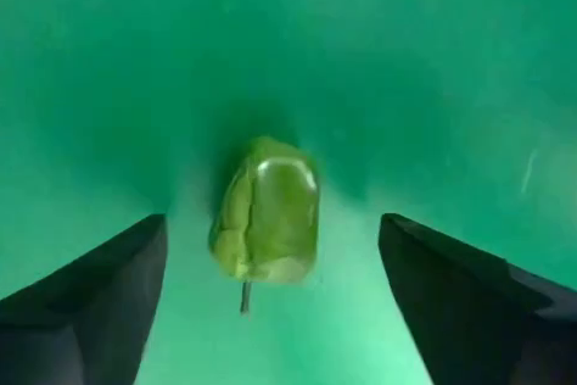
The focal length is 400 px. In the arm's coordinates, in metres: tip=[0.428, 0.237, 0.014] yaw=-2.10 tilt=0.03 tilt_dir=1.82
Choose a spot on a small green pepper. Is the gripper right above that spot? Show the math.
Small green pepper: pixel (267, 222)
Going straight down, the gripper lands at: (286, 237)
Offset right in the picture ≈ -0.006 m
Offset up in the picture ≈ 0.009 m
Picture right, in the arm's axes = (cos(yaw), sin(yaw)) = (cos(-2.10), sin(-2.10)) = (-0.505, -0.863)
Picture up, in the arm's axes = (-sin(yaw), cos(yaw)) = (0.863, -0.505)
Move = offset right * picture right + offset up * picture up = -0.006 * (-0.505, -0.863) + 0.009 * (0.863, -0.505) = (0.011, 0.001) m
Target = tip + move = (0.428, 0.237) + (0.011, 0.001) = (0.439, 0.238) m
Distance to move = sqrt(0.011^2 + 0.001^2) = 0.011 m
Lined up (within 0.02 m)? 0.011 < 0.02, so yes
